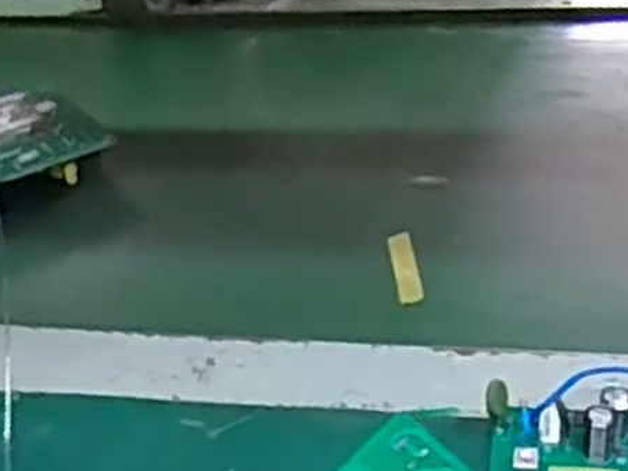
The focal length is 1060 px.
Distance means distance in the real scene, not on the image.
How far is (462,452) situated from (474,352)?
70 mm

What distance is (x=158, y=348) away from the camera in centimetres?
52.1

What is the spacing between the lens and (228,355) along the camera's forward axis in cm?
51.6

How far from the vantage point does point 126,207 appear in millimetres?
659

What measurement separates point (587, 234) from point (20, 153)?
0.35 meters

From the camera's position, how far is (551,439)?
0.43m

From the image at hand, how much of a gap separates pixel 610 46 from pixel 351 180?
229 millimetres

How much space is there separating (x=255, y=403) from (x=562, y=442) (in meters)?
0.14

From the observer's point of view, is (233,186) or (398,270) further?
(233,186)

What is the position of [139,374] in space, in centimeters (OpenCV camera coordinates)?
(-8.3, 6.7, 50.3)

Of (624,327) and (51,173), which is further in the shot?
(51,173)

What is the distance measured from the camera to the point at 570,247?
1.933ft

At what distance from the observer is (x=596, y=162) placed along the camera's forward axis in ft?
2.09

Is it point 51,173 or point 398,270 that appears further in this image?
point 51,173

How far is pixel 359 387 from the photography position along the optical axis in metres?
0.48

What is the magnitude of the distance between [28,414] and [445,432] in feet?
0.62

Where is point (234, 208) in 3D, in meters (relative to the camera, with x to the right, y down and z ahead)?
(-0.047, -0.016, 0.640)

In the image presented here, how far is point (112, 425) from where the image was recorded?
480 millimetres

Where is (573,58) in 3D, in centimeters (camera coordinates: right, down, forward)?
(17.9, -12.1, 73.0)

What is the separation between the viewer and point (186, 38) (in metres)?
0.89

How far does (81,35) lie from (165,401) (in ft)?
1.61
